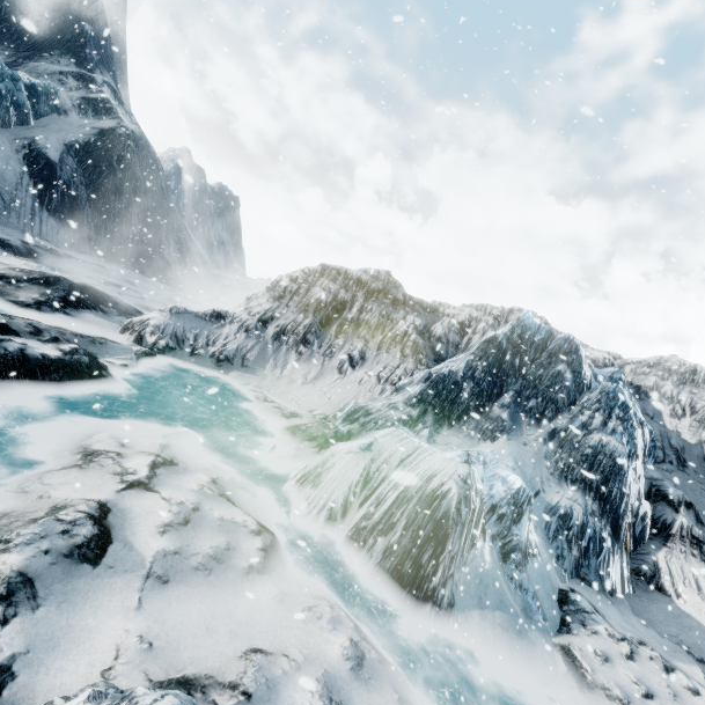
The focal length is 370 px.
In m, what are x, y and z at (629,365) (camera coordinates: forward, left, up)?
(13.13, -9.80, -0.45)

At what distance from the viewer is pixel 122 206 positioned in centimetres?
2737

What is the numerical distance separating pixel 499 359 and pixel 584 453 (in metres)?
3.29

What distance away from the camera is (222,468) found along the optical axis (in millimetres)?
5732

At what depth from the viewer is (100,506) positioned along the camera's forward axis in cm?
359

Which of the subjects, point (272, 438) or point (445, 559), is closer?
point (445, 559)

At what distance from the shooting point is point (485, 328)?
48.7 ft

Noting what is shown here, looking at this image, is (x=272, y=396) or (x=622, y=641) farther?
(x=272, y=396)

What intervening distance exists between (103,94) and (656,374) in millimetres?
44326

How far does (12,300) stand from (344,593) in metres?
10.9

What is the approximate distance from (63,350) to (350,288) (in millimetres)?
9534

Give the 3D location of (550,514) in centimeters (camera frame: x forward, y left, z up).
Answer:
(684, -368, -301)

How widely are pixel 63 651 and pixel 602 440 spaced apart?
9771 mm

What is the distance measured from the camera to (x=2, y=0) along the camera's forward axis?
3382 cm

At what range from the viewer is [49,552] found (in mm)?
2889

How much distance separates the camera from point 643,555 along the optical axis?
7.22 meters

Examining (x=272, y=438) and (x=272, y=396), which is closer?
(x=272, y=438)

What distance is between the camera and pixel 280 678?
107 inches

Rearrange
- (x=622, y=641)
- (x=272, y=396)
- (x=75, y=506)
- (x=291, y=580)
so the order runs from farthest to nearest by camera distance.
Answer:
1. (x=272, y=396)
2. (x=622, y=641)
3. (x=291, y=580)
4. (x=75, y=506)

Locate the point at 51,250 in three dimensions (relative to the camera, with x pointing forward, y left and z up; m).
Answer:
(19.29, 15.61, 5.28)

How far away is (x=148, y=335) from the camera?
10.3 meters

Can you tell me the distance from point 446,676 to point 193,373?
8.73m

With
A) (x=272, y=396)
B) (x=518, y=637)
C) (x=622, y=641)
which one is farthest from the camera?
(x=272, y=396)
